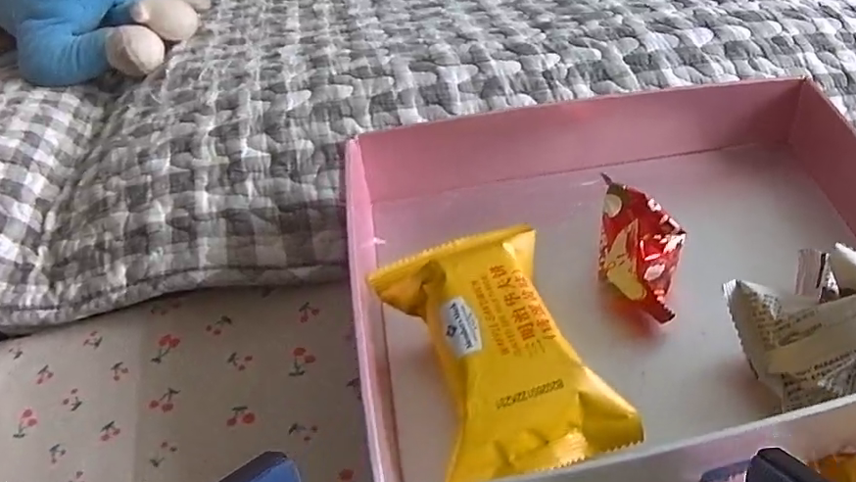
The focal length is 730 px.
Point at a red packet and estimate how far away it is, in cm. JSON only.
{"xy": [637, 258], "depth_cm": 30.4}
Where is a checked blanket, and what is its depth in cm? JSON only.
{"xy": [524, 18], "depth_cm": 48.8}
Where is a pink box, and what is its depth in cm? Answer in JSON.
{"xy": [367, 292], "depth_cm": 29.5}
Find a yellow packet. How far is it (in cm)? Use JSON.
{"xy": [514, 361], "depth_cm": 25.9}
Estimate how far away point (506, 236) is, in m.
0.31
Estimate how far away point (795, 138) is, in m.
0.40
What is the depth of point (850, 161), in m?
0.35
